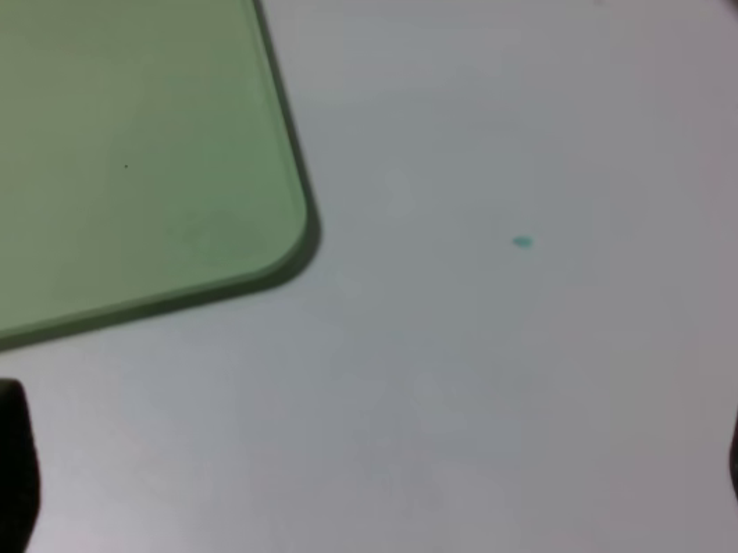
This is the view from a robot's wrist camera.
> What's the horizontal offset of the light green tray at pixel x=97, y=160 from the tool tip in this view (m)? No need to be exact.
left by 0.13
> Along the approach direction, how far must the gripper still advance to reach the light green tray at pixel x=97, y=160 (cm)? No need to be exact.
32
